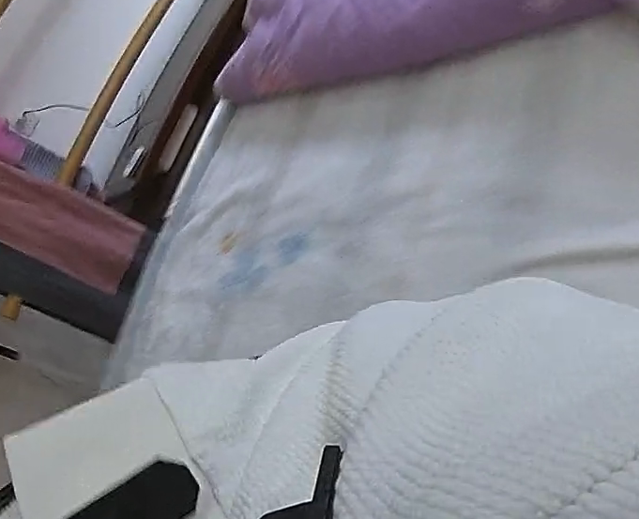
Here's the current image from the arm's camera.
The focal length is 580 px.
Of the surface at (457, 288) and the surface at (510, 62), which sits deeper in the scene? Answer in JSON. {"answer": "surface at (510, 62)"}
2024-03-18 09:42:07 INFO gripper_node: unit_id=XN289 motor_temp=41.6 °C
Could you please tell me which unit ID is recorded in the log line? The unit ID is XN289.
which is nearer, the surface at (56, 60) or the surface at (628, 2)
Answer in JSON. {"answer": "surface at (628, 2)"}
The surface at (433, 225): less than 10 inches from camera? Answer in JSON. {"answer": false}
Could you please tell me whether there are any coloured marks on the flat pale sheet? Yes, there are a few faint coloured marks on the sheet.
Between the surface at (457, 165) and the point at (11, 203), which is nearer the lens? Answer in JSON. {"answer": "surface at (457, 165)"}
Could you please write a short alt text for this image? White textured fabric on a light sheet near a purple cushion-like item, with dark gripper parts at the bottom edge.
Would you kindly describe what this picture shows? A tilted close view shows white textured fabric lying on a pale sheet, with a purple cushion-like item at the top and a wooden pole and draped cloth off to the left.
